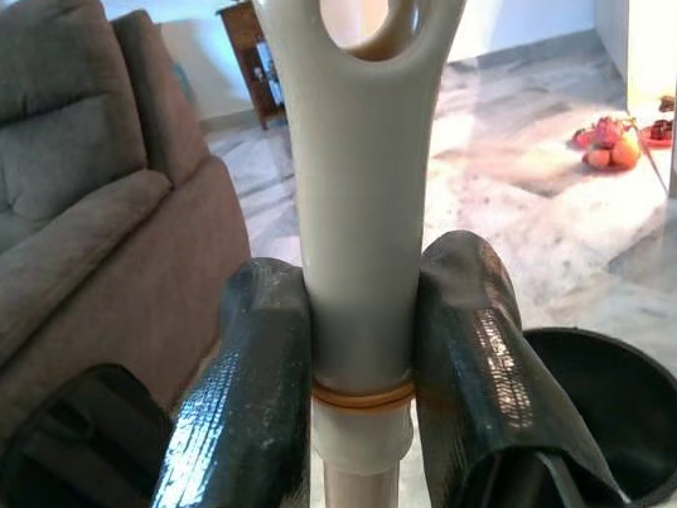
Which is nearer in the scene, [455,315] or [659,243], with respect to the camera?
[455,315]

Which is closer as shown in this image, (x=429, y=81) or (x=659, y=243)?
(x=429, y=81)

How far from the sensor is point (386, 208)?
76mm

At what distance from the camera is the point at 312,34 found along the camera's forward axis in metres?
0.06

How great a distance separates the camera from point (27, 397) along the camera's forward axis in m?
0.81

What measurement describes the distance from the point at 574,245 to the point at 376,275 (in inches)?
54.27

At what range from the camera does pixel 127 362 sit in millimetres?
963

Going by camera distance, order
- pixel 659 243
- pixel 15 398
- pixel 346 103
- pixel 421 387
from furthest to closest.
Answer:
pixel 659 243 → pixel 15 398 → pixel 421 387 → pixel 346 103

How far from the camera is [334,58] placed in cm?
6.4

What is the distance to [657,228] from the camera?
128.6 cm

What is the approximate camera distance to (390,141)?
7.1 centimetres

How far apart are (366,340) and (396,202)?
0.085ft

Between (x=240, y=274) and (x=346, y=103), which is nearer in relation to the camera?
(x=346, y=103)

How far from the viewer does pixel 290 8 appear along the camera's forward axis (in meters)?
0.06

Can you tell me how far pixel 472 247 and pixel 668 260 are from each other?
1.31 meters

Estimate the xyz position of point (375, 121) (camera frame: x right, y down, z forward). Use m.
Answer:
(0.005, -0.018, 0.068)

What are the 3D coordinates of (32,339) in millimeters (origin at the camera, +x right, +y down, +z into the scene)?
(-505, 141, 826)

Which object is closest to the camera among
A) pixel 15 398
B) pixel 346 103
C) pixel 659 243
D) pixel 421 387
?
pixel 346 103

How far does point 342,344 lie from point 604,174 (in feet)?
5.54

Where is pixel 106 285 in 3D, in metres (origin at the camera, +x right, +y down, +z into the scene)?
(-0.430, 0.058, 0.935)

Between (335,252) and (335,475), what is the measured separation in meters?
0.06

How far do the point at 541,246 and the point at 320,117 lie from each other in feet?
4.57

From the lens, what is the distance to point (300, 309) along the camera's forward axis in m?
0.08
